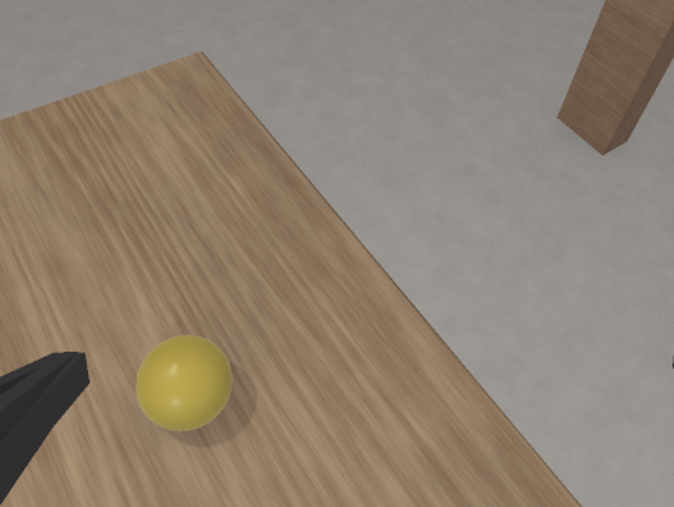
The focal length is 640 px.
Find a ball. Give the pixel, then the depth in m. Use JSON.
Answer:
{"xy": [184, 382], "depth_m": 0.263}

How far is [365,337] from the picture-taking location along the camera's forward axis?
12.56 inches

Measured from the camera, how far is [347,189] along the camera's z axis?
4.900ft

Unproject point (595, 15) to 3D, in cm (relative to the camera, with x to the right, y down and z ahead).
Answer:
(82.7, -75.8, 193.9)

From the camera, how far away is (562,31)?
188.5 centimetres

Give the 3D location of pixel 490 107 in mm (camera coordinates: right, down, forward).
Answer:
(416, -396, 1675)

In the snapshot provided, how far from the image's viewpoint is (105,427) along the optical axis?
291 mm

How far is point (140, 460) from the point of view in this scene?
283 millimetres

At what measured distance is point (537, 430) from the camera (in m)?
1.18

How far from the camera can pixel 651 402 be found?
1.22 metres

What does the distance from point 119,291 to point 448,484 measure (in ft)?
0.60

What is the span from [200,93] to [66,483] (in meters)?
0.24

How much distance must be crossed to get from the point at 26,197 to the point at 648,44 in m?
1.35

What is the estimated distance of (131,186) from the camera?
368 millimetres
